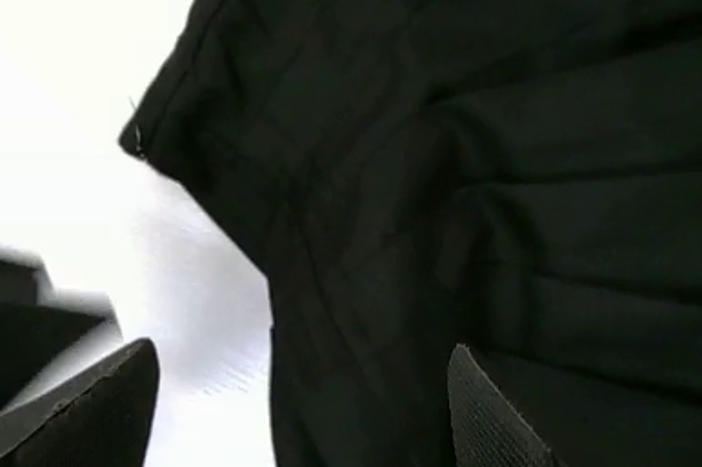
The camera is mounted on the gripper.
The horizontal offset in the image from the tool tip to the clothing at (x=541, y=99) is ten centimetres to the right.
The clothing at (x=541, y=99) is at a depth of thirty-three centimetres.
